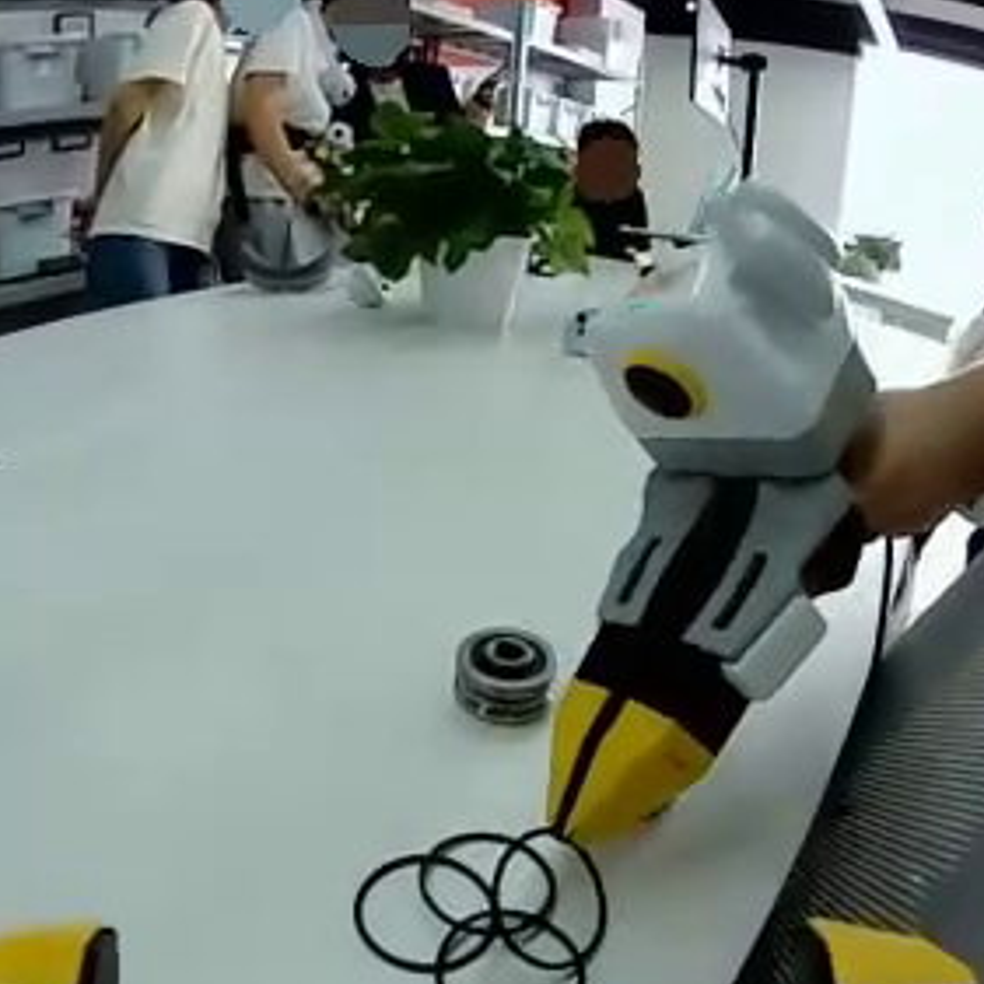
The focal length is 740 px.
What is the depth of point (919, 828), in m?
0.252
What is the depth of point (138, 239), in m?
1.261
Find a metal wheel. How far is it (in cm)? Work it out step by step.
Location: (509, 674)
Opposite edges: (504, 628), (504, 723)
Span in pixels = 723 - 628 = 95 px
Real span: about 4.0 cm
Distance = focal length * real span / span in pixels = 740 * 4.0 / 95 = 31.2 cm
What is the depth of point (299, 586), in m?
0.366
